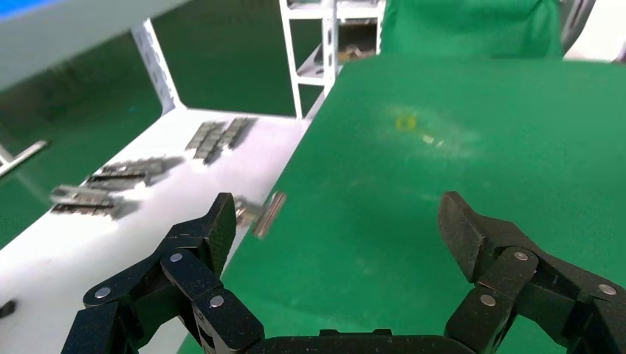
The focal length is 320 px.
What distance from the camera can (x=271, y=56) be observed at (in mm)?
2925

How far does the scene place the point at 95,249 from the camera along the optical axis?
0.541 m

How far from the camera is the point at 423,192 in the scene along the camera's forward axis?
0.428 metres

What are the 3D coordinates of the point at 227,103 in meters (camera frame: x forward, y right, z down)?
(2.361, -0.632, -0.570)

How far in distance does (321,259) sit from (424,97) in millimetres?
404

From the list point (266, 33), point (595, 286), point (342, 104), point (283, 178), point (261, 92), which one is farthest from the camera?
point (266, 33)

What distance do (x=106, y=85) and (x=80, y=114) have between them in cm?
48.7

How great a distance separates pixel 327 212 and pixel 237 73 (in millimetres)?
2585

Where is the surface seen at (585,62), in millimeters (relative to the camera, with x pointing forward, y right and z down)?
(668, 571, -249)

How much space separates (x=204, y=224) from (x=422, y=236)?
0.303 m

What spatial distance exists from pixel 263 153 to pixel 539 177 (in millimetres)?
503

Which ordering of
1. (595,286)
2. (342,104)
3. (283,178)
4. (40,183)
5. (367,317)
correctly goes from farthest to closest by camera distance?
1. (40,183)
2. (342,104)
3. (283,178)
4. (367,317)
5. (595,286)

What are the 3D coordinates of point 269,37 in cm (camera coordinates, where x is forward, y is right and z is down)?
(322.9, -45.0, -144.5)

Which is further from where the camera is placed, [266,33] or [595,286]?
[266,33]

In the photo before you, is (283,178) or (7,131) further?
(7,131)

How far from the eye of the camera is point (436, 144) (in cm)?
50.0

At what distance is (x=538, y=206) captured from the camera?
397mm

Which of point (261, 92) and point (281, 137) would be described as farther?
point (261, 92)

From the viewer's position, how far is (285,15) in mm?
1518

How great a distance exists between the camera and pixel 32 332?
1.452ft

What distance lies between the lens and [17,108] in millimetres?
2656

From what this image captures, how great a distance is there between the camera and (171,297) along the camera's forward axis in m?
0.103

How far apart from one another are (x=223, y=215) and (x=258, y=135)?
643 millimetres
